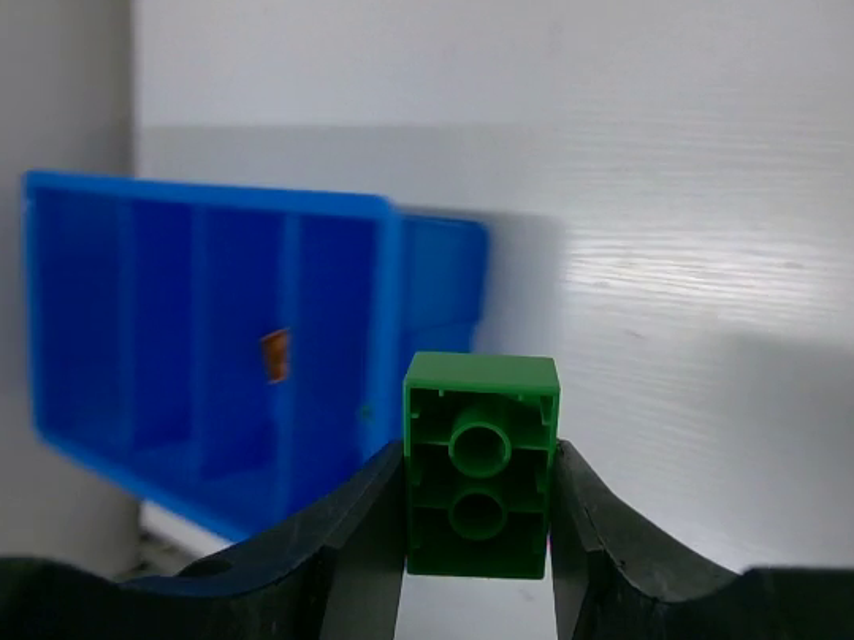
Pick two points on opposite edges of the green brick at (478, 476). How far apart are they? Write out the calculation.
Real span ~ 4.9 cm
Edge pixels: (474, 576), (483, 355)
Span in pixels = sqrt((483 - 474)**2 + (576 - 355)**2) = 221 px
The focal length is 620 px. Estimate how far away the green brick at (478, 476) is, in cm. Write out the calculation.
Depth = focal length * real span / span in pixels = 620 * 4.9 / 221 = 13.7 cm
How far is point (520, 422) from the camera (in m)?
0.133
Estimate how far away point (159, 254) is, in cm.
43.2
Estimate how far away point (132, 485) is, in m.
0.405
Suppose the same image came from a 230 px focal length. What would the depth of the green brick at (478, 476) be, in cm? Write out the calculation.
Depth = focal length * real span / span in pixels = 230 * 4.9 / 221 = 5.1 cm
